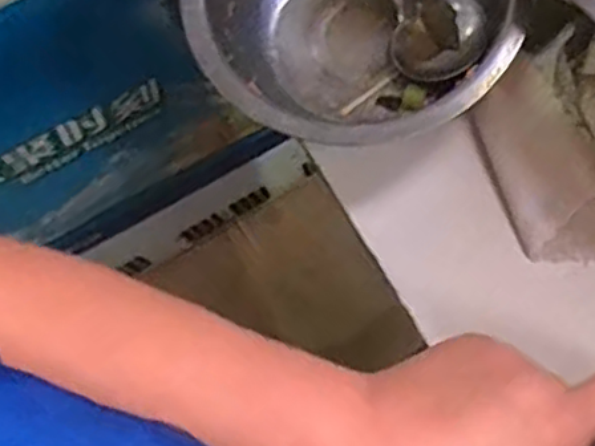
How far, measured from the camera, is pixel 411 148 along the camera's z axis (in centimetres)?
56.5

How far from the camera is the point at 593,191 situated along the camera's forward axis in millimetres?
540

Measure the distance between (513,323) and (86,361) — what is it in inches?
11.89

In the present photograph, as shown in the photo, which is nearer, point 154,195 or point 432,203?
point 432,203

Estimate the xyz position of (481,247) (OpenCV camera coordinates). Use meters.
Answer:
(0.124, 0.017, 0.550)

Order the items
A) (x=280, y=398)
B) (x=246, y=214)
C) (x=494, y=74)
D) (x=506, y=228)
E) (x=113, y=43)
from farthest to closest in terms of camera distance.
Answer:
(x=246, y=214) → (x=113, y=43) → (x=506, y=228) → (x=494, y=74) → (x=280, y=398)

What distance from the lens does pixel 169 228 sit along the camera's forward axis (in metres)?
1.296

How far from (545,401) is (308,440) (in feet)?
0.334

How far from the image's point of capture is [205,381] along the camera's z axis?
35.0cm

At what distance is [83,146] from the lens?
91.7cm

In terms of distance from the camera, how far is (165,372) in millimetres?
350

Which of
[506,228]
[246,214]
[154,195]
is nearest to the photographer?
[506,228]

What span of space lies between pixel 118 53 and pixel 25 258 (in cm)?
43.3

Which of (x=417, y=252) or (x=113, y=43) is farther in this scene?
(x=113, y=43)

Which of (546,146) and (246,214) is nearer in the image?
(546,146)

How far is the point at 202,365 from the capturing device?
354mm

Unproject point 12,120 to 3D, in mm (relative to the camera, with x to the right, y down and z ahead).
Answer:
(-259, -96, 794)

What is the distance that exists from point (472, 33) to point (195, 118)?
494mm

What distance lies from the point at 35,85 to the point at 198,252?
73.8cm

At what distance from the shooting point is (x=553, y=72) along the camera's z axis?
55.3 cm

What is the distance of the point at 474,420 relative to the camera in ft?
1.148

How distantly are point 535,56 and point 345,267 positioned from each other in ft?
3.201

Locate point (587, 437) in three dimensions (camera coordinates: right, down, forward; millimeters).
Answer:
(125, 92, 350)
